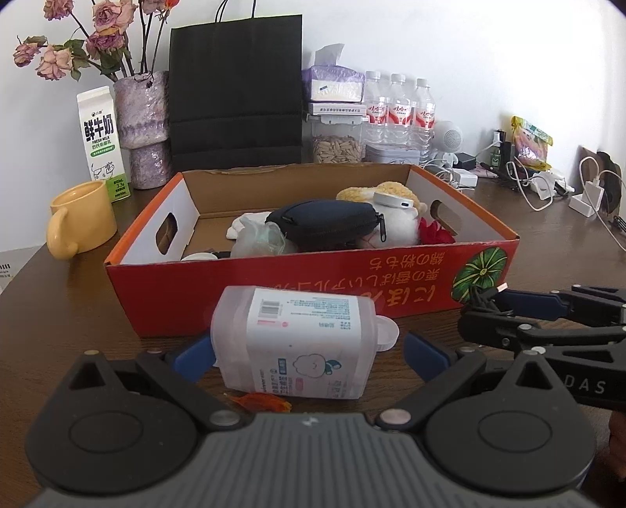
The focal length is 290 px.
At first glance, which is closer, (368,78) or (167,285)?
(167,285)

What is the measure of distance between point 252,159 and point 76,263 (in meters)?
0.36

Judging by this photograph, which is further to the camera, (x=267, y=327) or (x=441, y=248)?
(x=441, y=248)

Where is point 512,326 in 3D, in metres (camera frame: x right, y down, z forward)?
(0.113, 0.037, 0.133)

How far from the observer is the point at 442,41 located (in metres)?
0.51

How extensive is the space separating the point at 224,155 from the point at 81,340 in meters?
0.42

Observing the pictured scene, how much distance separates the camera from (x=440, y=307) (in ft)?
0.75

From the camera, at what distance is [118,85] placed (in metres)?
0.39

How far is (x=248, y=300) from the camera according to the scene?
0.484ft

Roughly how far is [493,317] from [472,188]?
50.4 centimetres

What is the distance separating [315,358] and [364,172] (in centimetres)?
30.8

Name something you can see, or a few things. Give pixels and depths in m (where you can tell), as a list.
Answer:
- dark pouch (322, 222): 0.218 m
- clear plastic jar (294, 344)
- yellow mug (80, 218): 0.288 m
- red cardboard box (414, 279): 0.204 m
- orange wrapper (259, 402): 0.155 m

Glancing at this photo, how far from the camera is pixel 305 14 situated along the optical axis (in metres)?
0.46

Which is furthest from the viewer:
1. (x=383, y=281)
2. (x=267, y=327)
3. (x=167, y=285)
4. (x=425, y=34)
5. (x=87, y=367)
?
(x=425, y=34)

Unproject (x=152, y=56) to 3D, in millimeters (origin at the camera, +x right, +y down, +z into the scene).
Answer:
(-337, -436, 438)

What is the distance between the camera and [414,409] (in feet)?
0.20

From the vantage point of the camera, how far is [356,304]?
0.15 m

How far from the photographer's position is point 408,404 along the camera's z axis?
0.06m
